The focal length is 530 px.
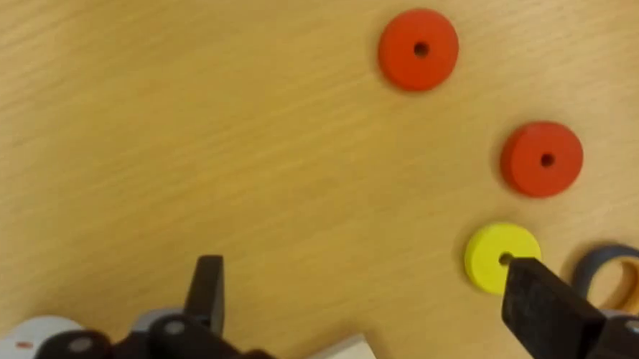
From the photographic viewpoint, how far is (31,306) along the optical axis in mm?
265

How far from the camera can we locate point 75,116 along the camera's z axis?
25.1 cm

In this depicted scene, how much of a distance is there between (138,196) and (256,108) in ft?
0.247

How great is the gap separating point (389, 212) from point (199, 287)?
159 millimetres

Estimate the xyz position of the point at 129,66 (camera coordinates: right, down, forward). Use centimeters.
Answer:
(-9.2, -5.5, 24.9)

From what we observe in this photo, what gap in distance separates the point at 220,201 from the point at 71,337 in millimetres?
166

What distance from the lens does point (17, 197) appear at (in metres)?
0.255

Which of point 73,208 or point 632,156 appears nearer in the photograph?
point 73,208

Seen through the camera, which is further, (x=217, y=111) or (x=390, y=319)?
(x=390, y=319)

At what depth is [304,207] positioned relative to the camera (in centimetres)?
27.1

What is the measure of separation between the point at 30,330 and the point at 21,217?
5.8 cm

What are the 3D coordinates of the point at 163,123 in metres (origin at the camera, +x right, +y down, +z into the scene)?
(-0.077, -0.028, 0.256)

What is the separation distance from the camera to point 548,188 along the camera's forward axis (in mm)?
271

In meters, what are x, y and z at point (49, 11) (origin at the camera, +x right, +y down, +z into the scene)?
(-0.128, -0.080, 0.241)

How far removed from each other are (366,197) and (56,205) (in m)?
0.159

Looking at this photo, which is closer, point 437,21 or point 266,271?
point 437,21

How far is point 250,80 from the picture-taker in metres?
0.257

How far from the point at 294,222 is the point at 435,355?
0.353ft

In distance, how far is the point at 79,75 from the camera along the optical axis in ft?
0.813

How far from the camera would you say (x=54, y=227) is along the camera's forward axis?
0.851ft

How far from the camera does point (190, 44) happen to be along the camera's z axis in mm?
251
